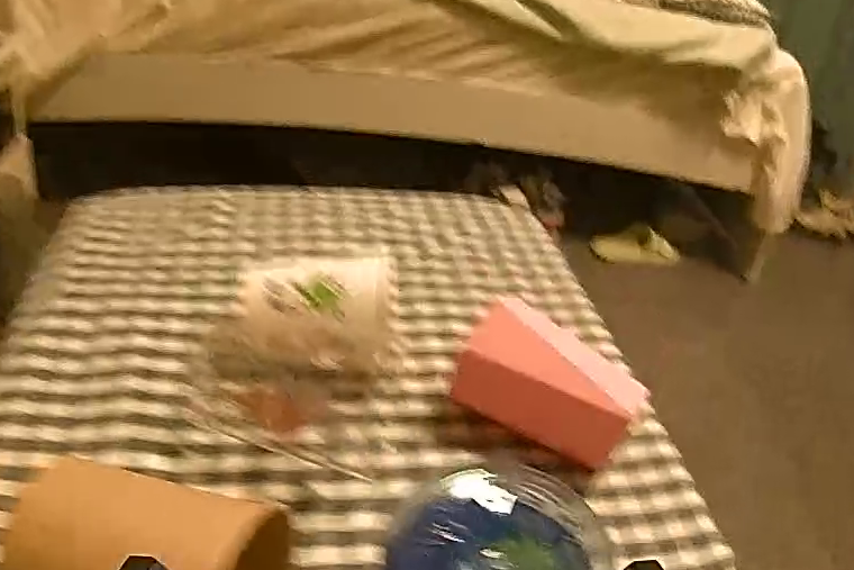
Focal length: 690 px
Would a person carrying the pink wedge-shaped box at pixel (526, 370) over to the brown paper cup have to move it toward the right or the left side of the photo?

left

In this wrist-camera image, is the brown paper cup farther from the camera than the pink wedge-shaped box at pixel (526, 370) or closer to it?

closer

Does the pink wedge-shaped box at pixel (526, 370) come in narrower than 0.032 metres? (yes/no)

No

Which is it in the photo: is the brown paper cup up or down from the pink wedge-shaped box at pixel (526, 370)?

down

